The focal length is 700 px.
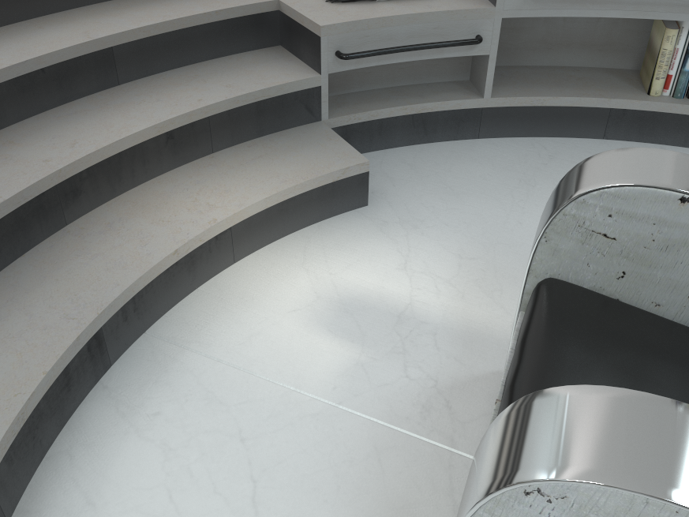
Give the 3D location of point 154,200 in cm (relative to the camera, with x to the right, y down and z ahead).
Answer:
(-57, -17, 209)

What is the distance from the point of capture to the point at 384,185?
2523mm

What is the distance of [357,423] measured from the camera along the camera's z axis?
1639mm

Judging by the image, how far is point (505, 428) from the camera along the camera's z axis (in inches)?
35.4

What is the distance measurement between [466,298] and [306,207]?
600 mm

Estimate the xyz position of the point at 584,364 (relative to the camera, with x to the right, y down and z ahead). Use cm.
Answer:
(41, 18, 120)

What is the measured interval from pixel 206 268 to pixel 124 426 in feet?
1.84

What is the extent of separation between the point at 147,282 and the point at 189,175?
51cm

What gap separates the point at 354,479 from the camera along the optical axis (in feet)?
4.97

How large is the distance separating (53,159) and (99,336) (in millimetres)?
573

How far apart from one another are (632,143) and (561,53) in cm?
49

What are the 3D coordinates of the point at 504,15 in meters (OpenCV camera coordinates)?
(0.58, -0.88, 2.53)

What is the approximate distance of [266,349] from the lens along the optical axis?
1.83 metres

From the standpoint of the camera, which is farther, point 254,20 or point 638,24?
point 638,24

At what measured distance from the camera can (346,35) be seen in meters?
2.41

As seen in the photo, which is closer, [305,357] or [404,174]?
[305,357]

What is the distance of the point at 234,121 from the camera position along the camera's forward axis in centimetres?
234

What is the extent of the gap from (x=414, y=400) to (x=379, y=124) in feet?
4.25

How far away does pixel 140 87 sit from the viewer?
2353 mm

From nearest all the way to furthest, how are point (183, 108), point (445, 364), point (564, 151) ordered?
point (445, 364)
point (183, 108)
point (564, 151)

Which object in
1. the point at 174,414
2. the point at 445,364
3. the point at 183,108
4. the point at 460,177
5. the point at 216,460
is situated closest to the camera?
the point at 216,460

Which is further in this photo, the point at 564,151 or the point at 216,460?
the point at 564,151

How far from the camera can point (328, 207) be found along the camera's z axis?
7.60ft
